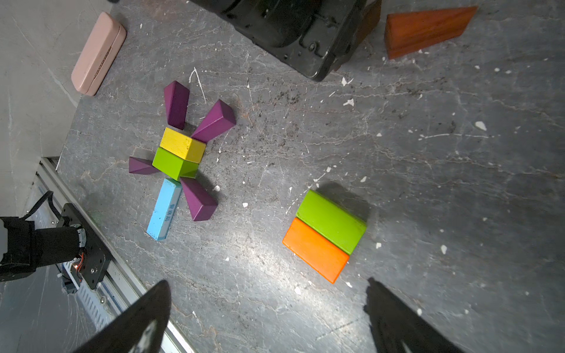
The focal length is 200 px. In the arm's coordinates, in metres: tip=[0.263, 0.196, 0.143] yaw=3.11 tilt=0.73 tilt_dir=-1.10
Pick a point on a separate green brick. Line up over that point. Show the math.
Separate green brick: pixel (331, 220)
Spot straight below the gripper: (316, 251)
Offset right in the picture ~ 0.015 m
Offset up in the picture ~ 0.027 m
Picture right, in the arm's axes = (cos(yaw), sin(yaw)) = (cos(3.11), sin(3.11)) = (-1.000, 0.032)
Picture up, in the arm's axes = (-sin(yaw), cos(yaw)) = (-0.032, -1.000)
Move = offset right * picture right + offset up * picture up = 0.015 * (-1.000, 0.032) + 0.027 * (-0.032, -1.000) = (-0.016, -0.027) m
Goal = tip + move = (0.263, 0.196) + (-0.016, -0.027) = (0.247, 0.169) m
Distance to move = sqrt((-0.016)**2 + (-0.027)**2) = 0.031 m
Lined up before moving (within 0.02 m)? 0.031 >= 0.02, so no
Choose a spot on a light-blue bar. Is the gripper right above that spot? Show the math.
Light-blue bar: pixel (165, 209)
Spot straight below the gripper: (316, 251)
Offset right in the picture ~ -0.227 m
Offset up in the picture ~ 0.036 m
Picture right, in the arm's axes = (cos(yaw), sin(yaw)) = (cos(3.11), sin(3.11)) = (-1.000, 0.032)
Picture up, in the arm's axes = (-sin(yaw), cos(yaw)) = (-0.032, -1.000)
Move = offset right * picture right + offset up * picture up = -0.227 * (-1.000, 0.032) + 0.036 * (-0.032, -1.000) = (0.226, -0.043) m
Goal = tip + move = (0.263, 0.196) + (0.226, -0.043) = (0.489, 0.153) m
Distance to move = sqrt(0.226**2 + (-0.043)**2) = 0.230 m
Lined up (within 0.02 m)? 0.230 >= 0.02, so no
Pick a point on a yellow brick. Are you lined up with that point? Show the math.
Yellow brick: pixel (183, 145)
Spot straight below the gripper: (316, 251)
Offset right in the picture ~ -0.180 m
Offset up in the picture ~ 0.117 m
Picture right, in the arm's axes = (cos(yaw), sin(yaw)) = (cos(3.11), sin(3.11)) = (-1.000, 0.032)
Picture up, in the arm's axes = (-sin(yaw), cos(yaw)) = (-0.032, -1.000)
Move = offset right * picture right + offset up * picture up = -0.180 * (-1.000, 0.032) + 0.117 * (-0.032, -1.000) = (0.176, -0.123) m
Goal = tip + move = (0.263, 0.196) + (0.176, -0.123) = (0.439, 0.073) m
Distance to move = sqrt(0.176**2 + (-0.123)**2) = 0.215 m
Lined up (within 0.02 m)? 0.215 >= 0.02, so no
